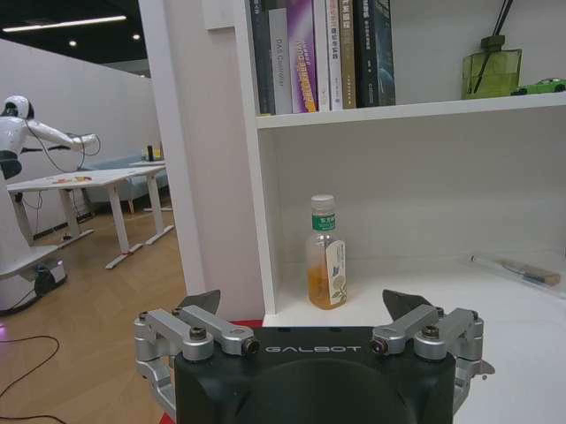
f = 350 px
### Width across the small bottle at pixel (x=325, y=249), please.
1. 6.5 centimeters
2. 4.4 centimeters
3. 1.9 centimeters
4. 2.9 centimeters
1

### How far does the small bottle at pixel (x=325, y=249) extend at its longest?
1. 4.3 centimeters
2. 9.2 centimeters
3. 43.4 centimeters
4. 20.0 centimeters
4

